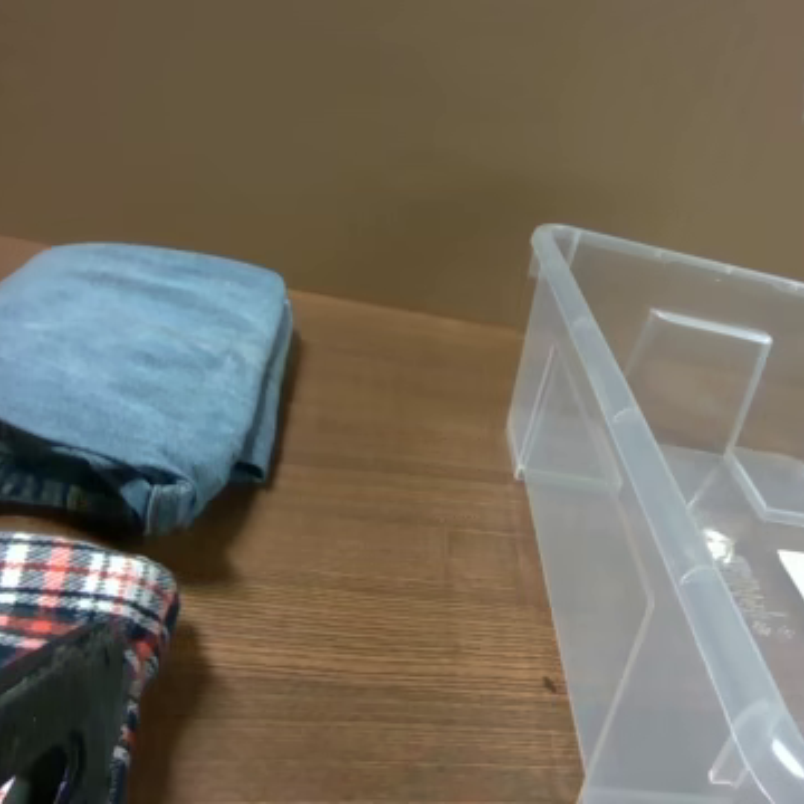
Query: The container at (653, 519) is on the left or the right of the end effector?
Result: right
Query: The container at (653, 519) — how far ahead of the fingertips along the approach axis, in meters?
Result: 0.114
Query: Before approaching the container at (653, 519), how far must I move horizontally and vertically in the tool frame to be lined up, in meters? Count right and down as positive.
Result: (0.053, 0.058)
